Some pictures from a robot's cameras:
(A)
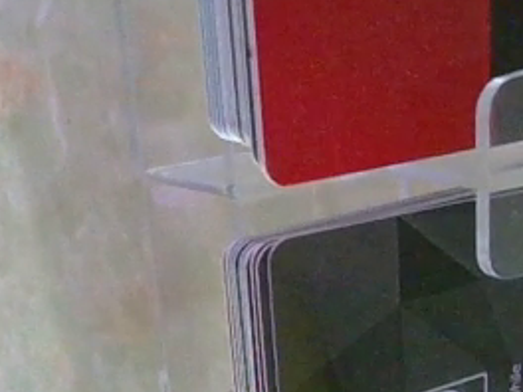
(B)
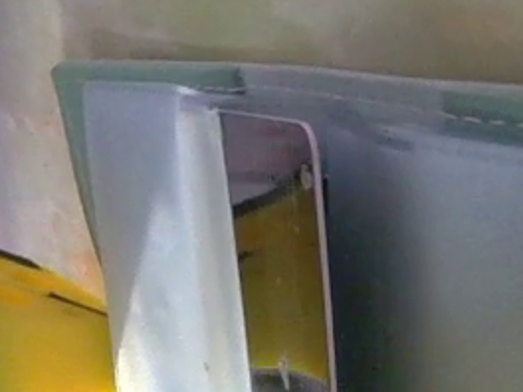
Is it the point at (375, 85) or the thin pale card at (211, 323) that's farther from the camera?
thin pale card at (211, 323)
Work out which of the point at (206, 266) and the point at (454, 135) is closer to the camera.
point at (454, 135)
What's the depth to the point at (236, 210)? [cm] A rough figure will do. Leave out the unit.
11
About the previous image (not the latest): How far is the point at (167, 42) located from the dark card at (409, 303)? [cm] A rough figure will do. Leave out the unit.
20
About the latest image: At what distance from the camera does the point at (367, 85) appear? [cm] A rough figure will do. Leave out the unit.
9
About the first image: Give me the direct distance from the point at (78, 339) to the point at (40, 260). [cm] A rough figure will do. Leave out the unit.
5
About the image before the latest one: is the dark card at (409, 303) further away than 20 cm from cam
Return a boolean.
False
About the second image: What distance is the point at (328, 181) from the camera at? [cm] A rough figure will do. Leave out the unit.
10
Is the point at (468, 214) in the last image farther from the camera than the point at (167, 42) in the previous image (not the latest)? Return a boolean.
False
